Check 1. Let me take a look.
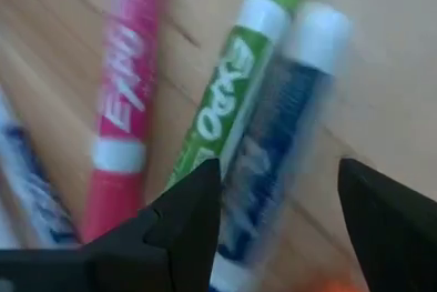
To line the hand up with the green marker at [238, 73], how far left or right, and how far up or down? Left 1.2 centimeters, up 2.7 centimeters.
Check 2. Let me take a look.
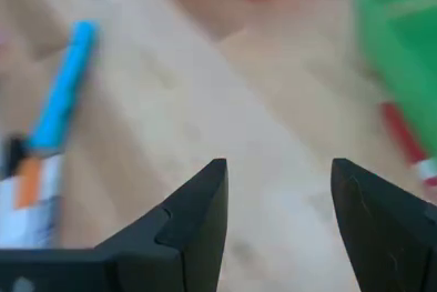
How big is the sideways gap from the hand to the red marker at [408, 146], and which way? Right 9.7 centimeters.
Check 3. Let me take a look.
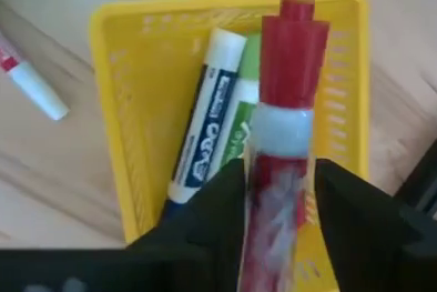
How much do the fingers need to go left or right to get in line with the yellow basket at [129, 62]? Left 6.9 centimeters.
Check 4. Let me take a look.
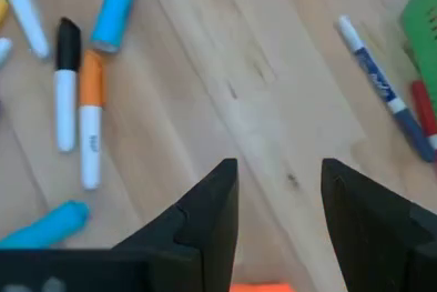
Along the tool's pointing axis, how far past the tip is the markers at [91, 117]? 11.1 centimeters.
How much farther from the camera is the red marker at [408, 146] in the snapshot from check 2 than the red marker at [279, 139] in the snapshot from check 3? 14.7 centimeters.
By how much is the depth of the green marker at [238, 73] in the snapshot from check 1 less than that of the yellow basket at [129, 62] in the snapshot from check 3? 6.9 centimeters.
